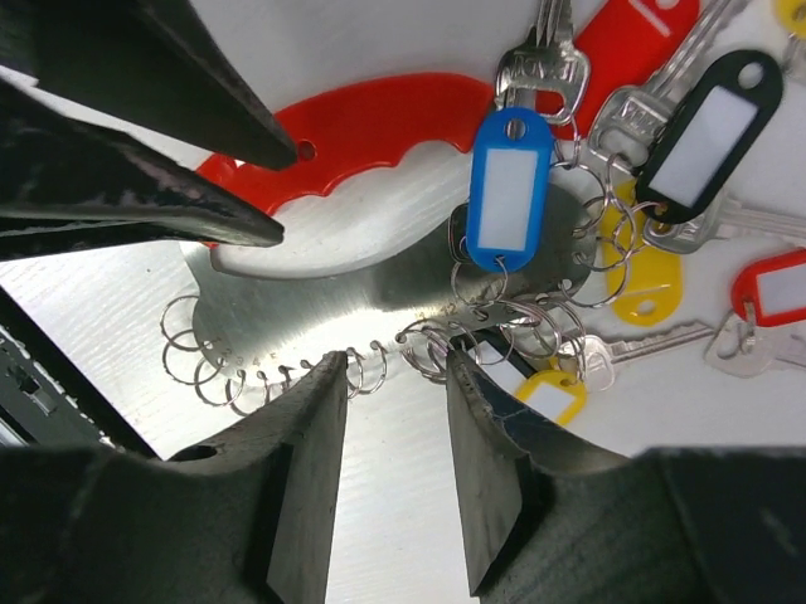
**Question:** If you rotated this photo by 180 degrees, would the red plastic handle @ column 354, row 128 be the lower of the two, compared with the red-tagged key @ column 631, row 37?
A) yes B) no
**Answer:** B

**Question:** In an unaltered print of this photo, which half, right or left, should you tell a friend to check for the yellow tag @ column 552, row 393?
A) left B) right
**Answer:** B

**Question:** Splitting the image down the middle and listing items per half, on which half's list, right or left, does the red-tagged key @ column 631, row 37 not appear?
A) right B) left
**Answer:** B

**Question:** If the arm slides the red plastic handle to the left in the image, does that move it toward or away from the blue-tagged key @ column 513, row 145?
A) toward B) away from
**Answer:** B

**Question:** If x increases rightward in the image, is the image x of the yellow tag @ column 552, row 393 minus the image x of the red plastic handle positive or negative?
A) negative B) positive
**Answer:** B

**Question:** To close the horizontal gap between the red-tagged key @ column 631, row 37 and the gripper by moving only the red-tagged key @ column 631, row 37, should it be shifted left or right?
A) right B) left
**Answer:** B

